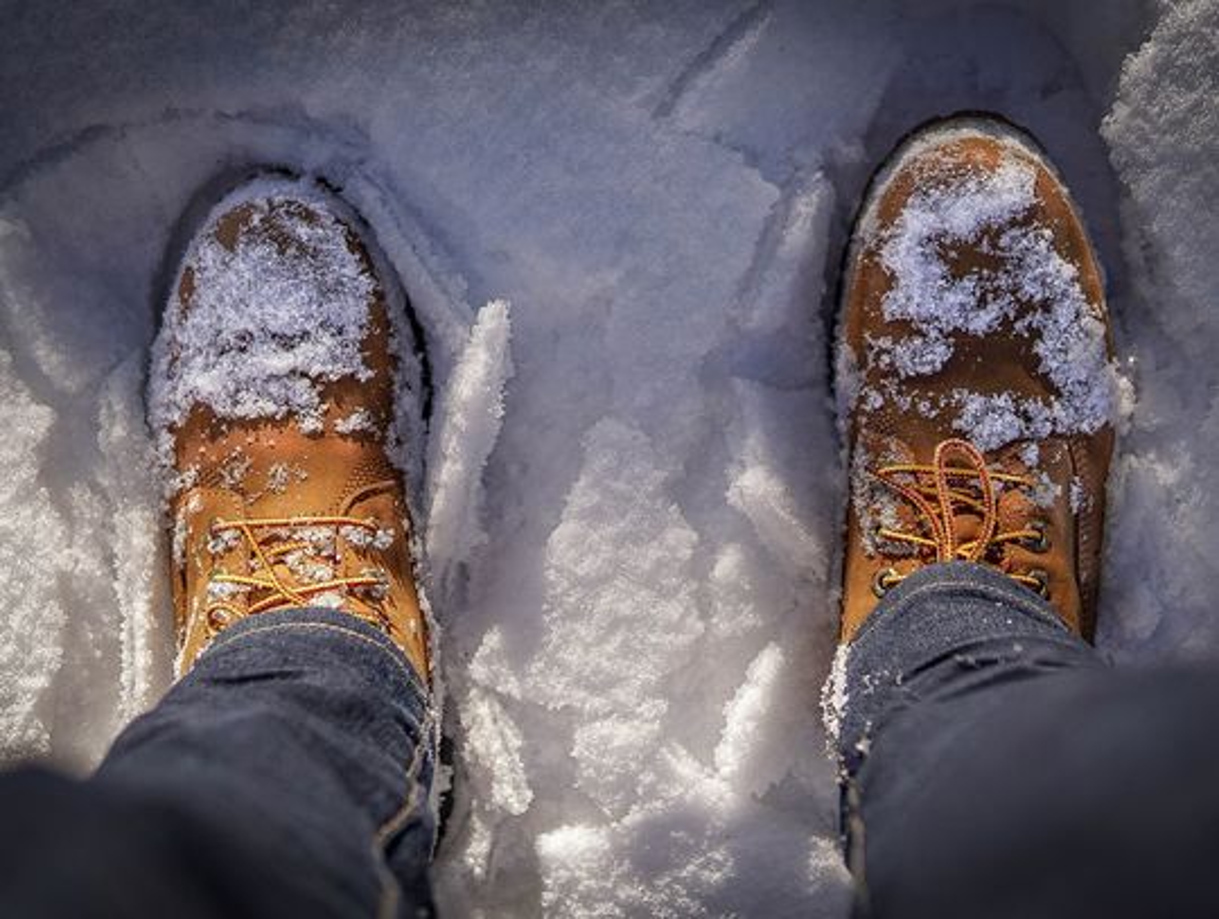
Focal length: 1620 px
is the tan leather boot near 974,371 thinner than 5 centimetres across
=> No.
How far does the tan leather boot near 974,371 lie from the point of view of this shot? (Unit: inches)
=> The tan leather boot near 974,371 lies at roughly 25.3 inches from the camera.
